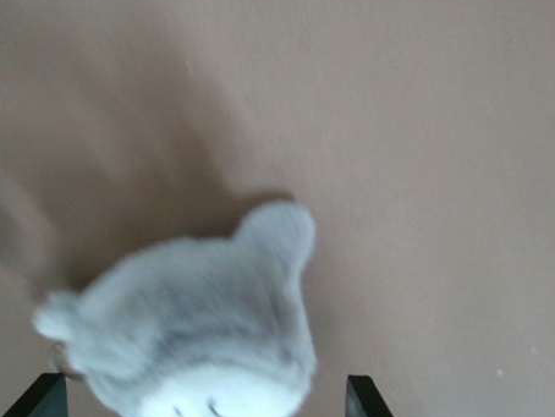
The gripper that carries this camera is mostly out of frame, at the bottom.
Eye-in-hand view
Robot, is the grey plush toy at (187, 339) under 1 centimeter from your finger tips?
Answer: No
